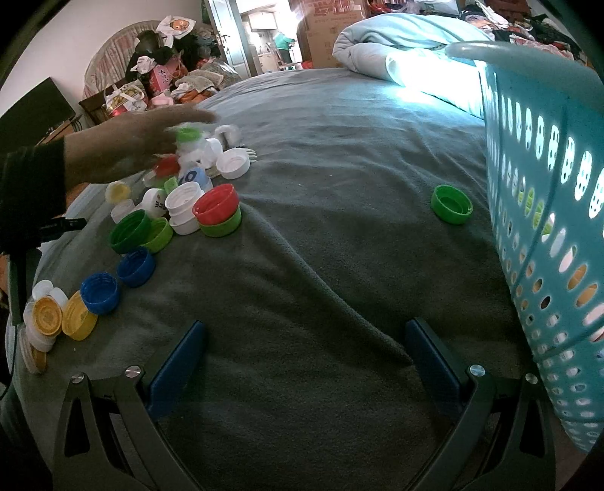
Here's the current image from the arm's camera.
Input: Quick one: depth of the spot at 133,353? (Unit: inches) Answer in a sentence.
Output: Its depth is about 3.8 inches.
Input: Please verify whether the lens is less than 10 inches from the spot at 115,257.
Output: yes
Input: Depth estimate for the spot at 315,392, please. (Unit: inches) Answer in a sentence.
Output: Its depth is about 3.2 inches.
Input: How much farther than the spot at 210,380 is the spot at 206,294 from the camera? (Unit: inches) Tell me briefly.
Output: Estimated 1.2 inches.
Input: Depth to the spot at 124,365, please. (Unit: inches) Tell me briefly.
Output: Roughly 3.6 inches.
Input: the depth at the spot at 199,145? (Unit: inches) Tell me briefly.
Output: About 7.6 inches from the camera.
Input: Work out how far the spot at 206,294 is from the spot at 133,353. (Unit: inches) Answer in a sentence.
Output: My estimate is 2.3 inches.
